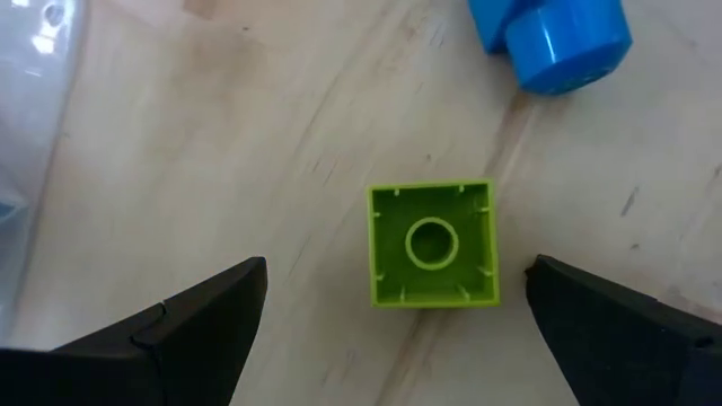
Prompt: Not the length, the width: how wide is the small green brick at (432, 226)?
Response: 0.030 m

